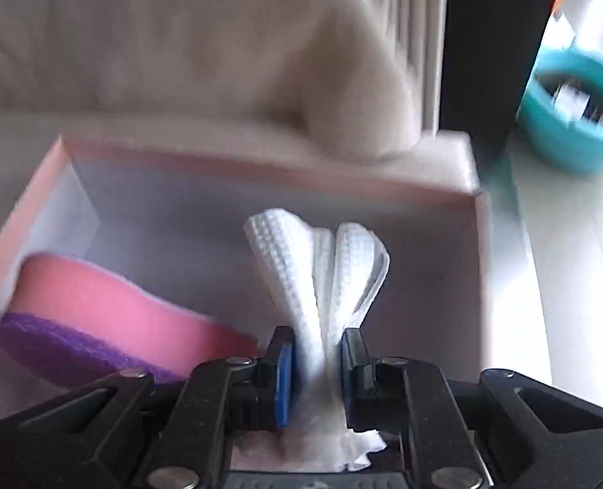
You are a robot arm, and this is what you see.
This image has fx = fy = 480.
camera depth of pixel (367, 33):
221 millimeters
pixel (204, 395) camera range:
81 millimeters
pixel (524, 151) distance from pixel (235, 142):
964 millimeters
depth at pixel (127, 13):
232 millimeters
pixel (501, 208) distance to camera:
959 millimeters
pixel (439, 280) depth from viewpoint:
227 millimeters
direct distance pixel (439, 280)–pixel (367, 33):
128 millimeters
pixel (235, 142) camera depth:
284 millimeters
